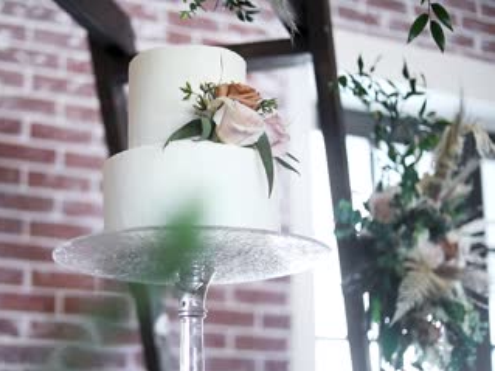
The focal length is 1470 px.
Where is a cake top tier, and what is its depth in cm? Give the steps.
Pixel: (166, 86)
Endpoints: (129, 123), (225, 48)
Size in pixels = √((225 - 129)² + (123 - 48)²) = 122 px
True size ≈ 16.1 cm
Depth = focal length × true size / size in pixels = 1470 × 16.1 / 122 = 194.0 cm
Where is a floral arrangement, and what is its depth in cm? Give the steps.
Pixel: (238, 123)
Endpoints: (180, 89), (297, 159)
Size in pixels = √((297 - 180)² + (159 - 89)²) = 136 px
True size ≈ 17.4 cm
Depth = focal length × true size / size in pixels = 1470 × 17.4 / 136 = 188.1 cm
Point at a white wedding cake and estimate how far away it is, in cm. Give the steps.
Pixel: (182, 162)
Endpoints: (159, 48), (200, 224)
Size in pixels = √((200 - 159)² + (224 - 48)²) = 181 px
True size ≈ 23.2 cm
Depth = focal length × true size / size in pixels = 1470 × 23.2 / 181 = 188.4 cm
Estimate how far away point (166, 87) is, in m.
1.94
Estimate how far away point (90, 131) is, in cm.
288.9
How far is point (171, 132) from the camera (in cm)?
192.4
